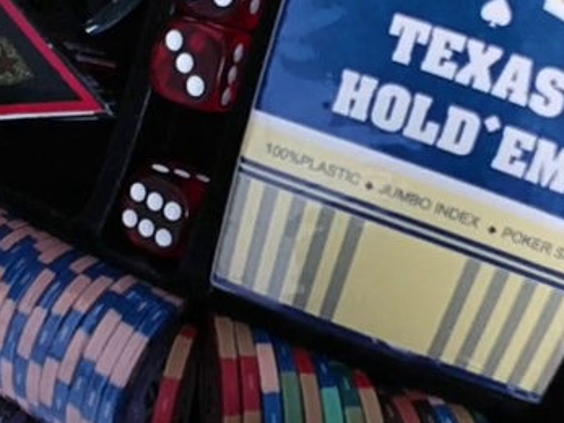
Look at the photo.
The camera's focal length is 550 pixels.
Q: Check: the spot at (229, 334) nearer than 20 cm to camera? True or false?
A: true
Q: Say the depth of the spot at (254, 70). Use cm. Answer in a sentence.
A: It's 9.3 cm away.
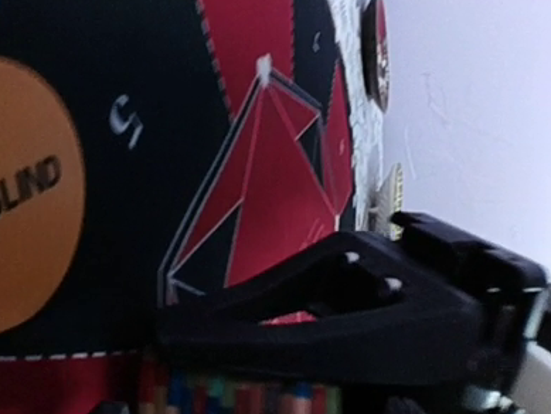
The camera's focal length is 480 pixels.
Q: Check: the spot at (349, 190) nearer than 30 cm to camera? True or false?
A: false
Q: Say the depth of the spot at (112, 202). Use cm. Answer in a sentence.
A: It's 11.3 cm away.
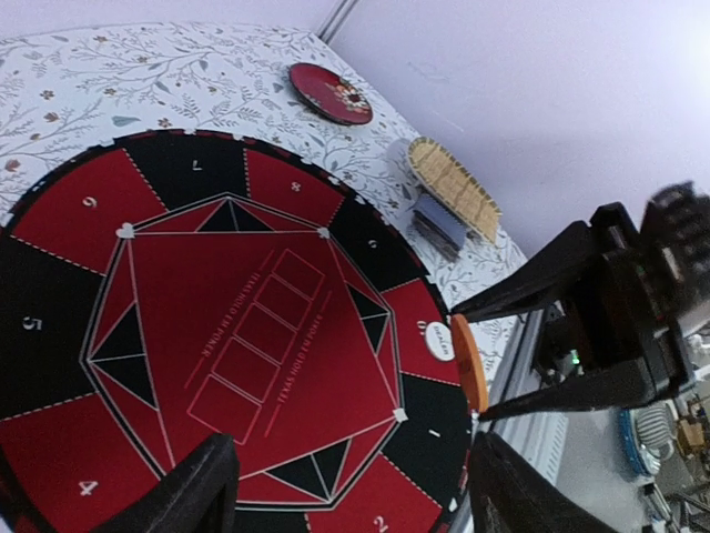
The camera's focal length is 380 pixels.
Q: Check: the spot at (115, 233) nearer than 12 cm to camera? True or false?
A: false
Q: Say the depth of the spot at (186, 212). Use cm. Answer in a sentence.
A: It's 31.6 cm away.
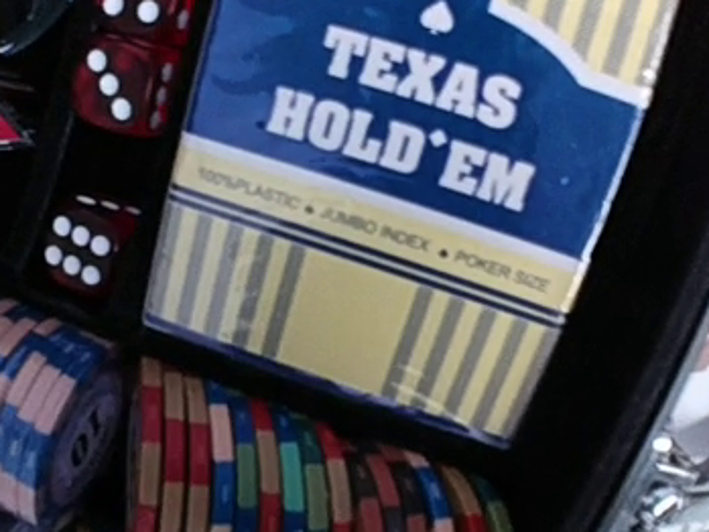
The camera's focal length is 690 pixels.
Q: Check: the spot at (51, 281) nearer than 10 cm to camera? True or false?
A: false
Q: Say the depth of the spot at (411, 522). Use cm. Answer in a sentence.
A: It's 10.3 cm away.
